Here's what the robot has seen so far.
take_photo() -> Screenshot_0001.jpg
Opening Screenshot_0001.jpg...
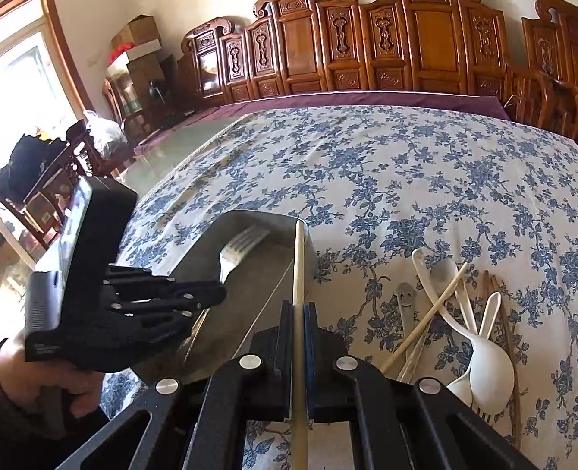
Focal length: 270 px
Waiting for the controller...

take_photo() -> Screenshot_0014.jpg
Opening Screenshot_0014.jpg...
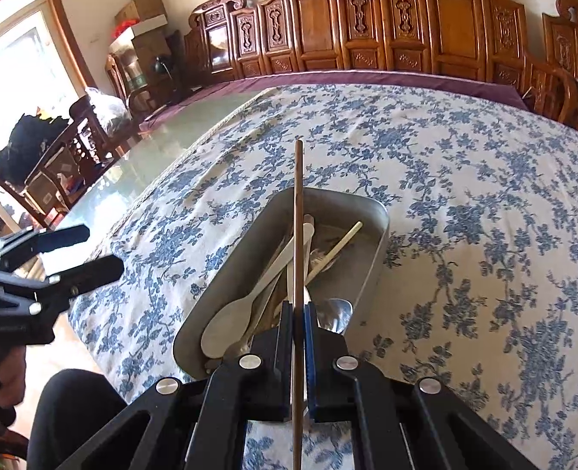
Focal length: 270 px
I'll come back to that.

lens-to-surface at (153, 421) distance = 49 millimeters
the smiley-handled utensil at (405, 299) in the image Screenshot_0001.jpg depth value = 225 millimeters
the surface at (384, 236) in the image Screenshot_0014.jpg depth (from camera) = 207 millimeters
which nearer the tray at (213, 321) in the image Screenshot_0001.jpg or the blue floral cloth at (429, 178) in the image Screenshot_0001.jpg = the tray
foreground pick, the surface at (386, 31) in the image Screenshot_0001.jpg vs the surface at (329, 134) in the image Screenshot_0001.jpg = the surface at (329, 134) in the image Screenshot_0001.jpg
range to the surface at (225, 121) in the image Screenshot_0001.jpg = 821 millimeters
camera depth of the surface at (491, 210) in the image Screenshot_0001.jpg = 268 millimeters
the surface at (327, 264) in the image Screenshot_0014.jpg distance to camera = 245 millimeters
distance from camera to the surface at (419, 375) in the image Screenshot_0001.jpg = 172 millimeters
